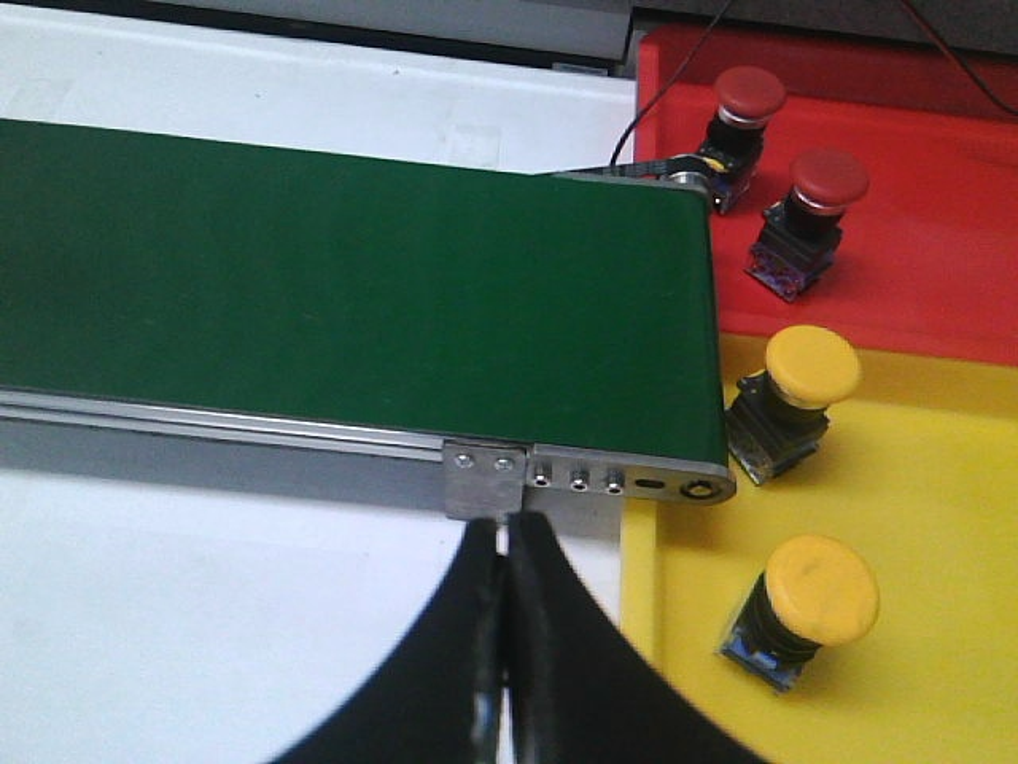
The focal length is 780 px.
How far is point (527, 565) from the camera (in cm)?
9.5
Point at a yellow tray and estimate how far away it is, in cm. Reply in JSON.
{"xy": [910, 481], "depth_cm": 37.3}
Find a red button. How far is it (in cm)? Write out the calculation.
Location: (751, 94)
Endpoints: (716, 93), (784, 93)
Span in the image = 784 - 716 = 68 px
Real span ~ 3.6 cm
Depth = focal length * real span / span in the image = 780 * 3.6 / 68 = 41.3 cm
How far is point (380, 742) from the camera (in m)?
0.06
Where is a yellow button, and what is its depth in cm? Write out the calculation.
Location: (821, 588)
Endpoints: (786, 625), (856, 556)
Span in the image = sqrt((856 - 786)**2 + (625 - 556)**2) = 98 px
Real span ~ 3.6 cm
Depth = focal length * real span / span in the image = 780 * 3.6 / 98 = 28.7 cm
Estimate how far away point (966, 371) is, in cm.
37.9
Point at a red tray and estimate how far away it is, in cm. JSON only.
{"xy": [920, 282], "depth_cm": 44.4}
